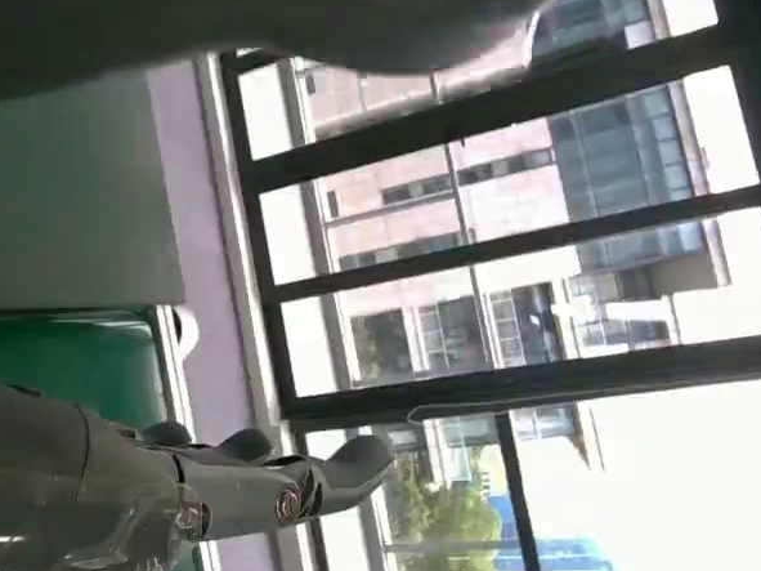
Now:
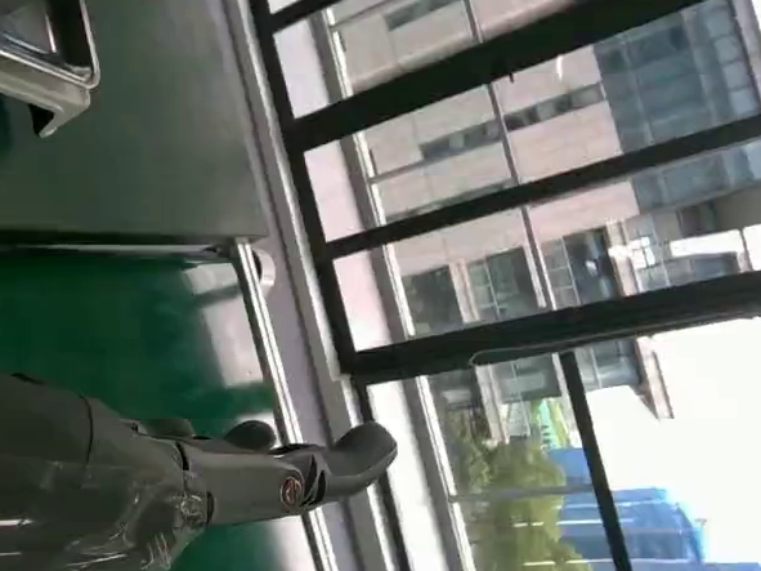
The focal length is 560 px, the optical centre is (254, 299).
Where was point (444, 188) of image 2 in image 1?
[401, 235]
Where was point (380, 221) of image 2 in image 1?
[333, 264]
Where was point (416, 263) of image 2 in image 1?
[369, 305]
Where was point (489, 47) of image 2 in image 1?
[447, 104]
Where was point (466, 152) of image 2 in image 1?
[423, 203]
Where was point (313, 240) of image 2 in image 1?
[262, 281]
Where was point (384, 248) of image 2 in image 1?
[334, 294]
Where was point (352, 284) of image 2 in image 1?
[299, 327]
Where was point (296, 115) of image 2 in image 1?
[255, 157]
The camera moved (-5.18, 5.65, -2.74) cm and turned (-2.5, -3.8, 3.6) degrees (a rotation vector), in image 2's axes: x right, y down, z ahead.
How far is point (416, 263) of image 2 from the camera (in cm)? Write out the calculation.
In image 1: (369, 305)
Lens distortion: small
Corrected for the turn = (369, 305) rotated by (2.5, 3.8, -3.6) degrees = (408, 272)
Disparity in y = 272 - 263 = 9 px, too small to triangulate
Estimated depth ≈ 246.4 cm
